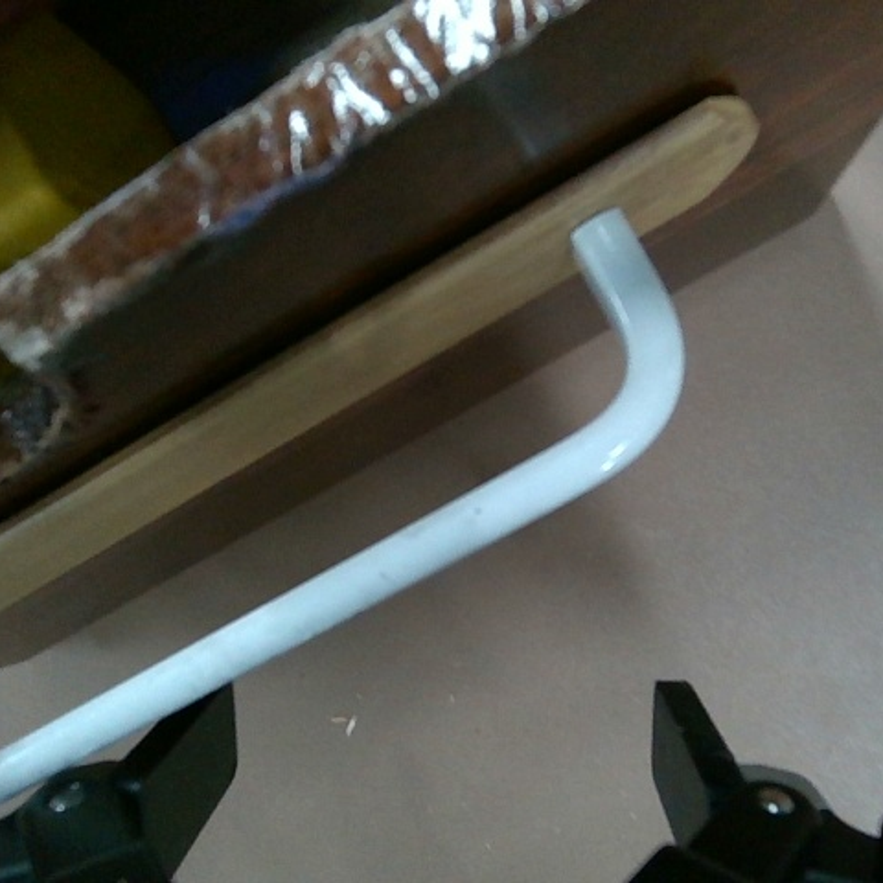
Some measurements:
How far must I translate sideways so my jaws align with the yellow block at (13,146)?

7.0 centimetres left

